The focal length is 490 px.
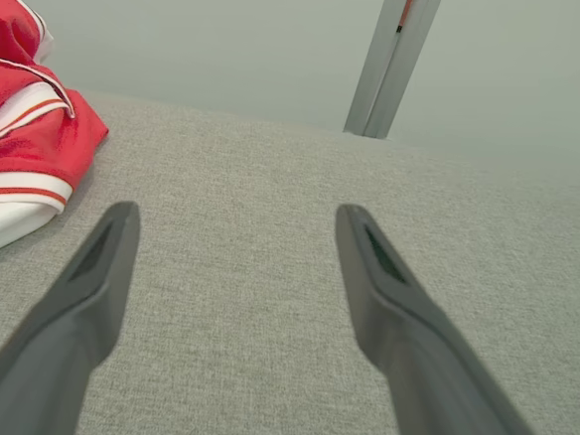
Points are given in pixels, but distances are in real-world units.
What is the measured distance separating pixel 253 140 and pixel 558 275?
0.245 meters

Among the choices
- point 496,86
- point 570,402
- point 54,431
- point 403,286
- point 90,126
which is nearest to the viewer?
point 54,431

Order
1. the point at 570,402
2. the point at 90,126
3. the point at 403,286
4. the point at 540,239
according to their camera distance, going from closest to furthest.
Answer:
the point at 403,286 < the point at 570,402 < the point at 90,126 < the point at 540,239

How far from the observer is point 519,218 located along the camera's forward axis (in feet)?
1.335

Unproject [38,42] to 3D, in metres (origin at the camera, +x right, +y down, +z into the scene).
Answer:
(-0.204, -0.143, 0.363)

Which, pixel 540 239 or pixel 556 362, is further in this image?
pixel 540 239

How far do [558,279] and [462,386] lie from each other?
0.318 m

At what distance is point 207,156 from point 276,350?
18.2 centimetres

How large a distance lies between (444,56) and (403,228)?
49.9 cm

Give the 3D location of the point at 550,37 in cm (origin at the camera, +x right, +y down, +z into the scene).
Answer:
(37.9, -26.6, 74.8)

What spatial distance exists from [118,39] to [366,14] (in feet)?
1.211

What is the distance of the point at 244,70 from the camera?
73.9 centimetres

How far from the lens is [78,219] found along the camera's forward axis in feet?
0.911

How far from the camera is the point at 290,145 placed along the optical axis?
431 mm

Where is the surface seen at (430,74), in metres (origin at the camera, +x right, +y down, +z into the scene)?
(0.213, -0.220, 0.769)

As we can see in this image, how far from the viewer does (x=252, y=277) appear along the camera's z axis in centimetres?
27.6

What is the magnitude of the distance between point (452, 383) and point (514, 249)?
1.062 ft

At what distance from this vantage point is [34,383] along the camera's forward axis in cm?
6.3

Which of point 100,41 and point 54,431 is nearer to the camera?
point 54,431

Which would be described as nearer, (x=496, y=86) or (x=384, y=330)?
(x=384, y=330)

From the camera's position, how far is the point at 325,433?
216mm

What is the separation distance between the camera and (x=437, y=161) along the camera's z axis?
0.474 meters

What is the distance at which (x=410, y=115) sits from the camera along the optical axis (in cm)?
80.8
